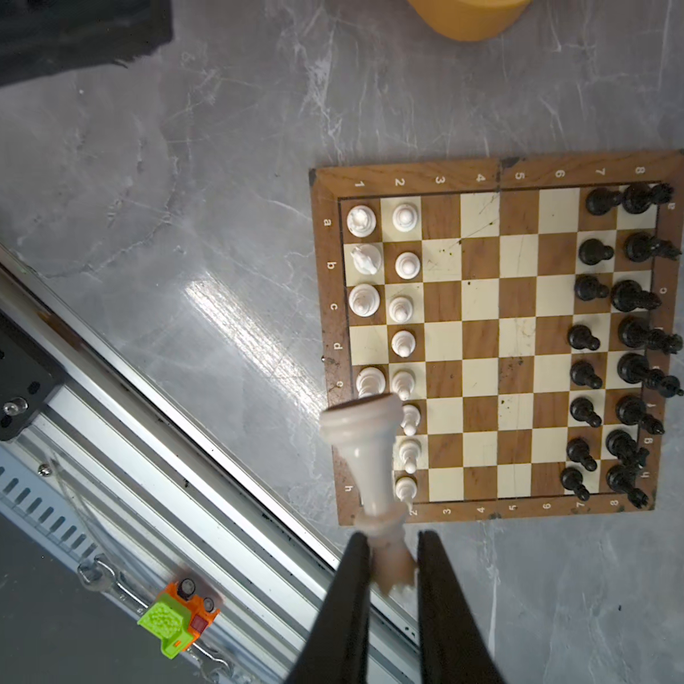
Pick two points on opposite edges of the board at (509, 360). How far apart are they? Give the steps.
Real size ≈ 23.9 cm
Endpoints: (499, 159), (518, 517)
Size in pixels = √((518 - 499)² + (517 - 159)²) = 359 px
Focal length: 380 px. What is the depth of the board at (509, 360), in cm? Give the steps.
Depth = focal length × real size / size in pixels = 380 × 23.9 / 359 = 25.3 cm
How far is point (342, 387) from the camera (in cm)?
26.8
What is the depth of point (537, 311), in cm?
25.9
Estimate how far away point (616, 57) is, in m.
0.24
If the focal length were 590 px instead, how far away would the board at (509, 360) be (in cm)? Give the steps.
Depth = focal length × real size / size in pixels = 590 × 23.9 / 359 = 39.3 cm
